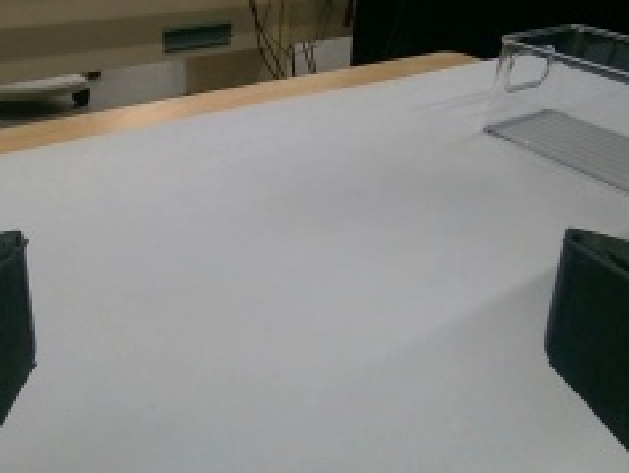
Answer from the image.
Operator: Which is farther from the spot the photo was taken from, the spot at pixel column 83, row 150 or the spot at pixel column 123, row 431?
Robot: the spot at pixel column 83, row 150
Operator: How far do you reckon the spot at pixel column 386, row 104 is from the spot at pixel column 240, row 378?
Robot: ~343 millimetres
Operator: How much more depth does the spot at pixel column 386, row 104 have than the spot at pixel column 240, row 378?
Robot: ~284 millimetres
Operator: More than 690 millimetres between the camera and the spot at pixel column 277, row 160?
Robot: no
